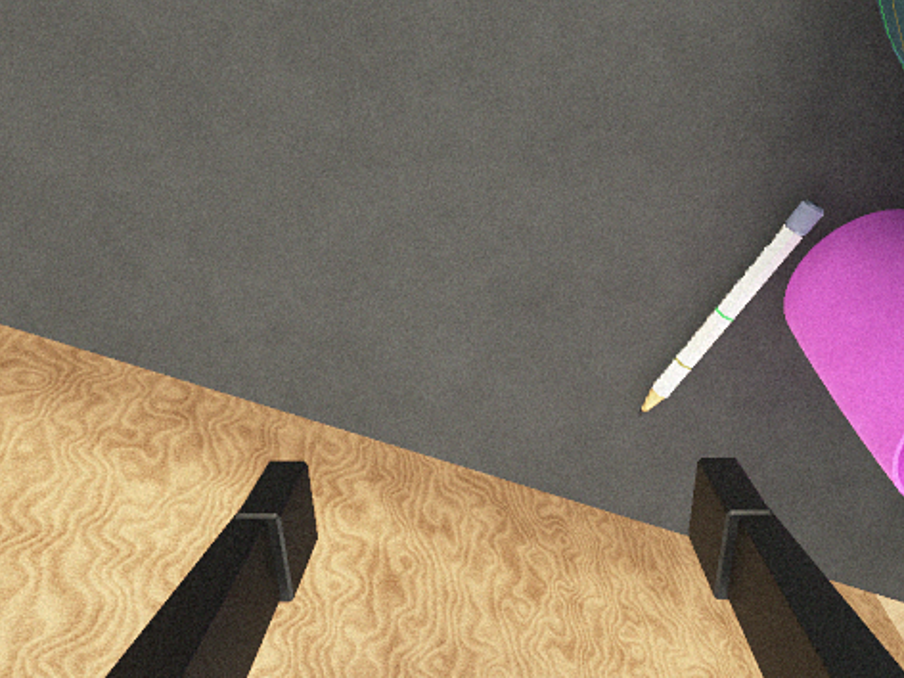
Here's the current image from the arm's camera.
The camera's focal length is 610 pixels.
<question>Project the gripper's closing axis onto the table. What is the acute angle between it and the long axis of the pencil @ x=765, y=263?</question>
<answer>63°</answer>
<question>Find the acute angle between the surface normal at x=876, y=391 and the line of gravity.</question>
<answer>89°</answer>
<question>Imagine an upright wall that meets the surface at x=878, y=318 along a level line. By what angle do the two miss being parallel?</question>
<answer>3°</answer>
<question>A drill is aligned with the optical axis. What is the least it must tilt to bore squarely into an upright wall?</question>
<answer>53°</answer>
